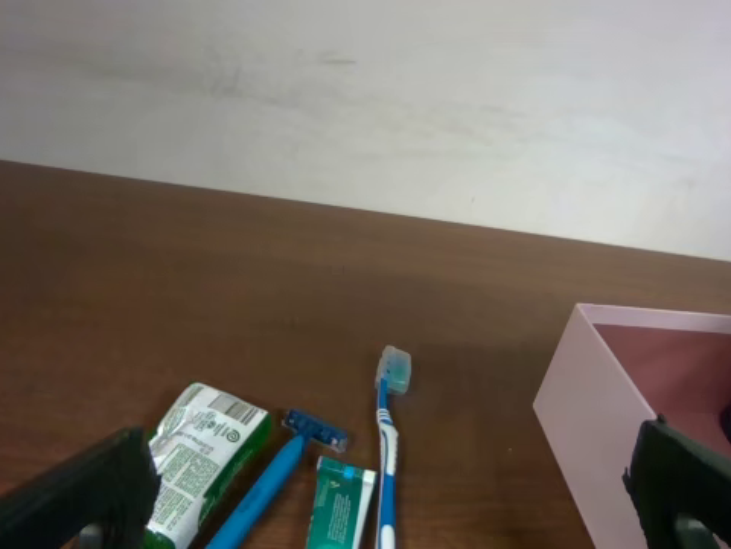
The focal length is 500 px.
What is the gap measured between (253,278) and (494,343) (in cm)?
22.3

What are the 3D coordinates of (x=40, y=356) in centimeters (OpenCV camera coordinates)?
(-21.6, 5.4, 34.1)

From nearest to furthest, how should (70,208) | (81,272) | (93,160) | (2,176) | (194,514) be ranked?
1. (194,514)
2. (81,272)
3. (70,208)
4. (2,176)
5. (93,160)

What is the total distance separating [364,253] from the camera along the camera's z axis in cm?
53.0

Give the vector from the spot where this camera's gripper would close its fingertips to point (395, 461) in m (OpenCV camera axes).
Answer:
(0.013, 0.077, 0.197)

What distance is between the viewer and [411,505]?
27.7 cm

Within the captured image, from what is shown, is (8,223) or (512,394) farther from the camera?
(8,223)

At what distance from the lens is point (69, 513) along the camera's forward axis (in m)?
0.07

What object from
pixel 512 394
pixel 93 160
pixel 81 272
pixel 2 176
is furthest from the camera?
pixel 93 160

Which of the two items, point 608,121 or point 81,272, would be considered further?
point 608,121

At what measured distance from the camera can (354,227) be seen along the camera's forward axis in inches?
22.81

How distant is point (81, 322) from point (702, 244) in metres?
0.72

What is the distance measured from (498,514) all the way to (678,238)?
0.53m

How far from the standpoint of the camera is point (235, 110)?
22.69 inches

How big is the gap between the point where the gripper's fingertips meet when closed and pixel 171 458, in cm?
19.0

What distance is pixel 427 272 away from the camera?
1.677 ft

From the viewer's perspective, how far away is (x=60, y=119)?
1.938ft

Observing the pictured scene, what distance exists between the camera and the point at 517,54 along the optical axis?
1.741 ft

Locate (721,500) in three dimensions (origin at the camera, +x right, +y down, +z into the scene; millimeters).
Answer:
(51, 32, 67)

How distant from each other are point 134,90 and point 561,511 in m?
0.58

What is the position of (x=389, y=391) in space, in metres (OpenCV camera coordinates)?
(0.017, 0.082, 0.350)

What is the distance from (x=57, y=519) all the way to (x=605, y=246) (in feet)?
2.22

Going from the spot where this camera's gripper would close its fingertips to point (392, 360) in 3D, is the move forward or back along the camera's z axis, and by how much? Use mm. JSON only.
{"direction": "forward", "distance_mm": 264}

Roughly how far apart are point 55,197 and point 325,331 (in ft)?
1.16

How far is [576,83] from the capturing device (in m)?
0.54

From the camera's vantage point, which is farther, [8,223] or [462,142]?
[462,142]

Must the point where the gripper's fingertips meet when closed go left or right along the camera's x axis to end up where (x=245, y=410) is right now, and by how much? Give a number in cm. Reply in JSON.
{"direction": "left", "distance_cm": 7.2}
